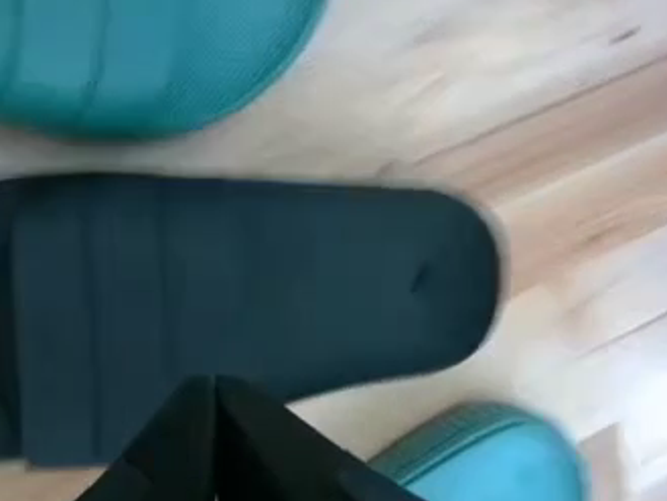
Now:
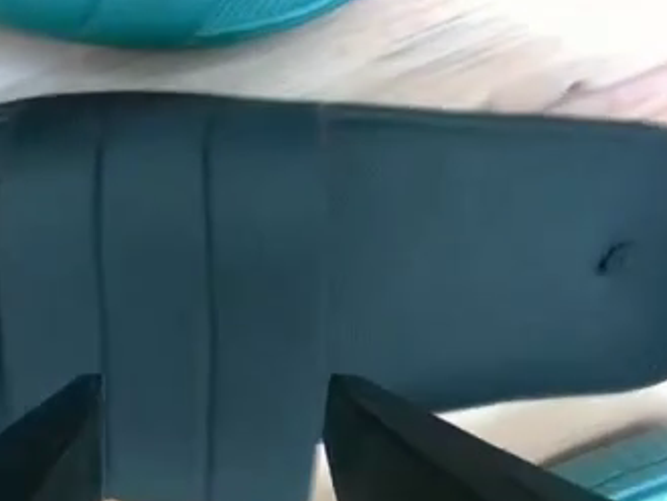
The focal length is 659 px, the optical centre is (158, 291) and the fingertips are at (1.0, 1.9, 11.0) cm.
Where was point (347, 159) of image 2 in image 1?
[246, 214]
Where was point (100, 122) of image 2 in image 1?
[83, 197]
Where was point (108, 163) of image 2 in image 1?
[93, 221]
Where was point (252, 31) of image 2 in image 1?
[181, 129]
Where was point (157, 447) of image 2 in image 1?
[132, 427]
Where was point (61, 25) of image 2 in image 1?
[59, 127]
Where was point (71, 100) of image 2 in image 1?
[58, 180]
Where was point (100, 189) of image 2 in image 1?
[88, 241]
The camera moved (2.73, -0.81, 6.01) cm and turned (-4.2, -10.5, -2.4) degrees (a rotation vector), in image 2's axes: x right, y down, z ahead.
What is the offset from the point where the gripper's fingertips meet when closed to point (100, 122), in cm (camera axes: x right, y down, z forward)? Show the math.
Same point in image 1: (83, 197)
Lens distortion: small
Without the rotation = (83, 197) rotated by (4.2, 10.5, 2.4) degrees = (209, 147)
Disparity in x = 209 − 100 = 109 px
Pixels from centre = 209 − 158 = 51 px
Depth = (focal length × move right − pixels from centre × move ahead) / disparity = (659 × 2.73 − 51 × 6.01) / 109 = (1799.07 − 306.51) / 109 = 1492.56 / 109 = 13.7 cm
Right of the camera = (x − centre x) × depth / focal length = (100 − 158) × 13.7 / 659 = -1.2 cm
Down from the camera = (y − centre y) × depth / focal length = (122 − 291) × 13.7 / 659 = -3.5 cm
From the fingertips = (right, down, depth) − fingertips = (-1.2, -3.5, 13.7) − (1.0, 1.9, 11.0) = (-2.2, -5.4, 2.7) cm
Between the fingers? no
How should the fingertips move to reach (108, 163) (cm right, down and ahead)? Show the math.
Same point in image 1: (93, 221)
Lens distortion: small
Without the rotation = (93, 221) rotated by (4.2, 10.5, 2.4) degrees = (218, 171)
Disparity in x = 218 − 108 = 110 px
Pixels from centre = 218 − 158 = 60 px
Depth = (focal length × move right − pixels from centre × move ahead) / disparity = (659 × 2.73 − 60 × 6.01) / 110 = (1799.07 − 360.6) / 110 = 1438.47 / 110 = 13.1 cm
Right of the camera = (x − centre x) × depth / focal length = (108 − 158) × 13.1 / 659 = -1.0 cm
Down from the camera = (y − centre y) × depth / focal length = (163 − 291) × 13.1 / 659 = -2.5 cm
From the fingertips = (right, down, depth) − fingertips = (-1.0, -2.5, 13.1) − (1.0, 1.9, 11.0) = (-2.0, -4.4, 2.1) cm
Between the fingers? no
